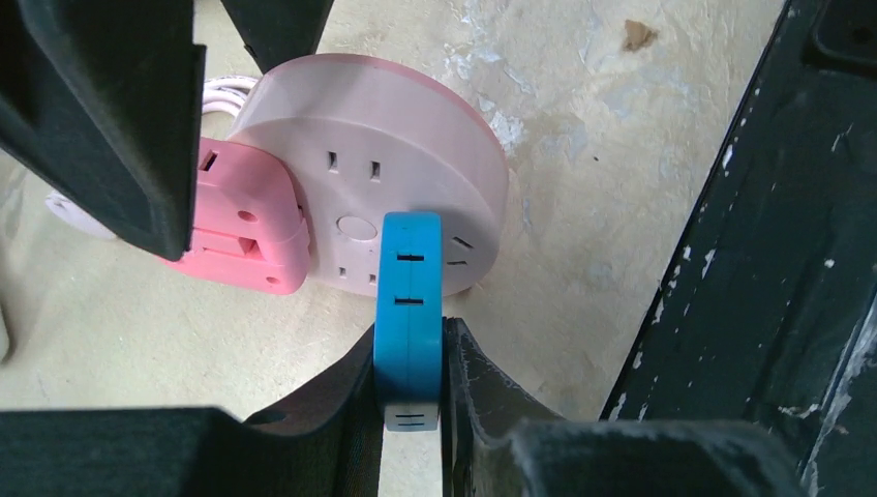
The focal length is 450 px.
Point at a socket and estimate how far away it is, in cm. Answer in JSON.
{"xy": [385, 145], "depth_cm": 11.7}
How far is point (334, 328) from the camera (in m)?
0.21
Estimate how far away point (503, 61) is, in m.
0.22
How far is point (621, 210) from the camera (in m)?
0.19
